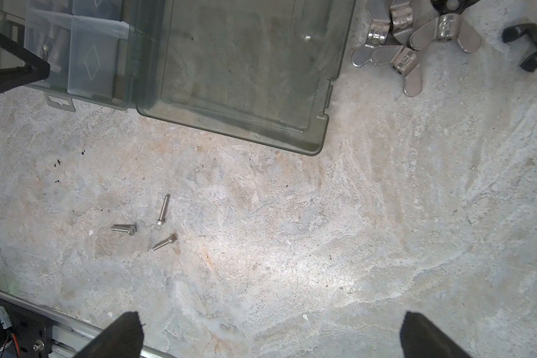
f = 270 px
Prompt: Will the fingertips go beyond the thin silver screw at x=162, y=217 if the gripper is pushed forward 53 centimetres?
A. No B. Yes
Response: B.

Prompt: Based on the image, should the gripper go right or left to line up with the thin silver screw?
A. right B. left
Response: B.

